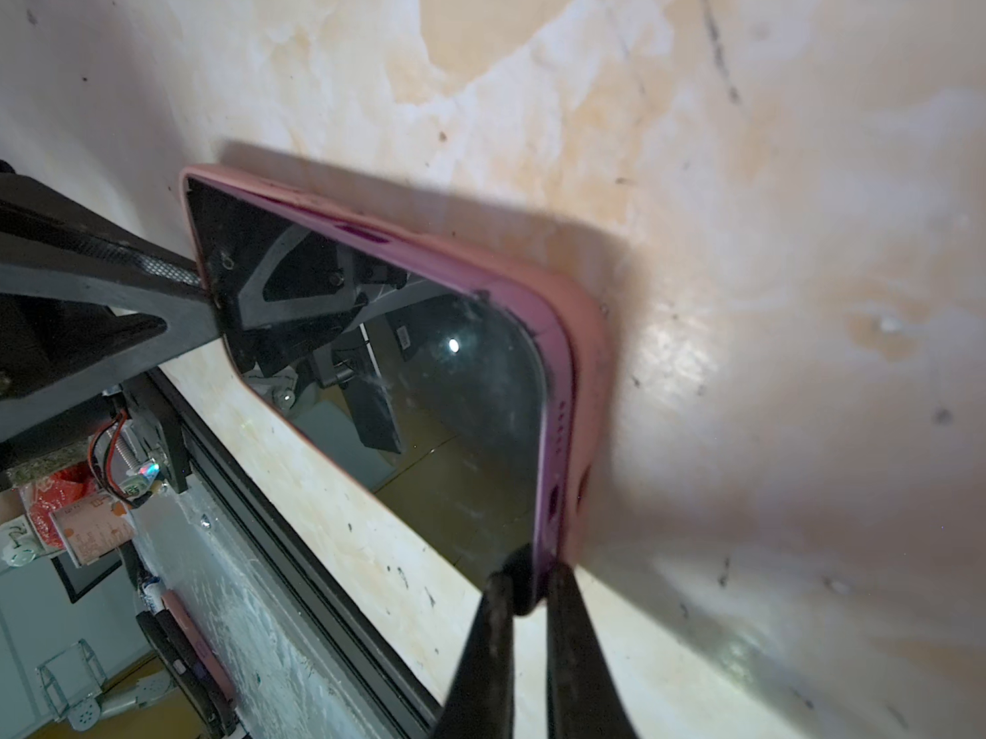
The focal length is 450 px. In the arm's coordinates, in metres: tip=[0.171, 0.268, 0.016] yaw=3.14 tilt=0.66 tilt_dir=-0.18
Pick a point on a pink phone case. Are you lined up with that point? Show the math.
Pink phone case: at (531, 294)
Where the gripper would land if lowered vertically: (557, 550)
Gap right in the image ≈ 0.000 m
Gap up in the image ≈ 0.060 m
Image right, in the arm's axes = (cos(yaw), sin(yaw)) = (cos(3.14), sin(3.14)) = (-1.000, 0.002)
Image up, in the arm's axes = (-sin(yaw), cos(yaw)) = (-0.002, -1.000)
Move = gap right * image right + gap up * image up = 0.000 * (-1.000, 0.002) + 0.060 * (-0.002, -1.000) = (0.000, -0.060) m
Target = tip + move = (0.171, 0.268) + (0.000, -0.060) = (0.171, 0.208) m
Distance to move = sqrt(0.000^2 + (-0.060)^2) = 0.060 m
Lined up (within 0.02 m)? 0.060 >= 0.02, so no
